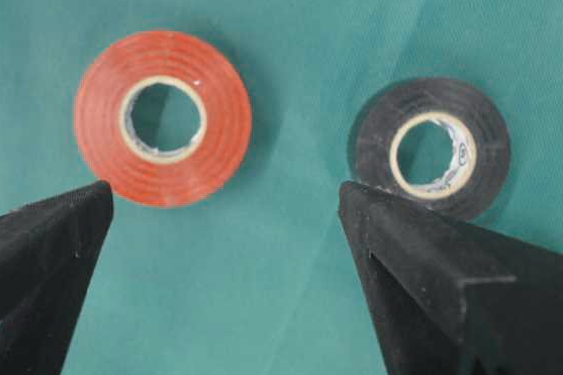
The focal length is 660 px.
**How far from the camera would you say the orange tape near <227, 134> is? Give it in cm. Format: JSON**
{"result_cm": 27.0}

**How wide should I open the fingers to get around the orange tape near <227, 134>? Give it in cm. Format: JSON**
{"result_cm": 7.2}

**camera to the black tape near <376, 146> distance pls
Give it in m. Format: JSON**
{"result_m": 0.272}

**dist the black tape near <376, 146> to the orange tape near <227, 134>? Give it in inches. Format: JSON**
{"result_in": 2.4}

